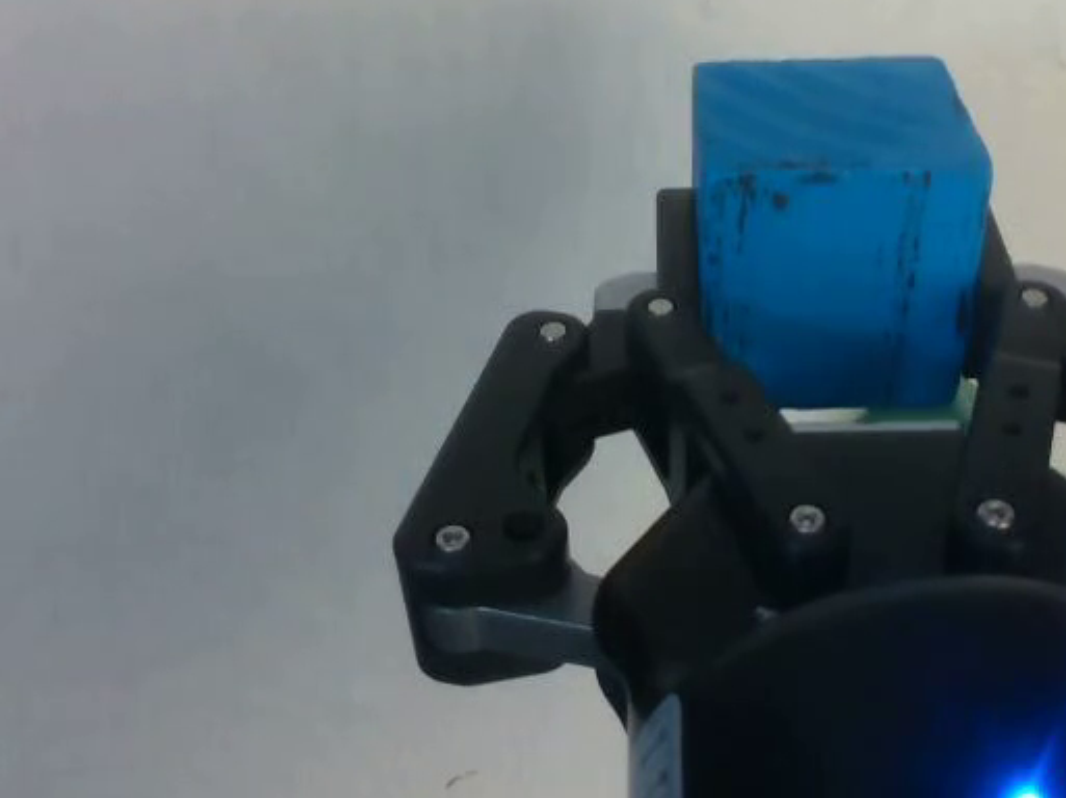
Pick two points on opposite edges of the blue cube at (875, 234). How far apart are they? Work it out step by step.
Physical span ~ 4.1 cm
Edges: (699, 234), (983, 234)
Span in the image = 983 - 699 = 284 px
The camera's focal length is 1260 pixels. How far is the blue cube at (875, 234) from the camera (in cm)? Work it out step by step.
Depth = focal length * physical span / span in the image = 1260 * 4.1 / 284 = 18.2 cm
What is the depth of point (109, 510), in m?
0.442
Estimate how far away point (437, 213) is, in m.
0.390
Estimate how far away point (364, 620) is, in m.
0.482
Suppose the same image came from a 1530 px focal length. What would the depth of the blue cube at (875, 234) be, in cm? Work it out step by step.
Depth = focal length * physical span / span in the image = 1530 * 4.1 / 284 = 22.1 cm
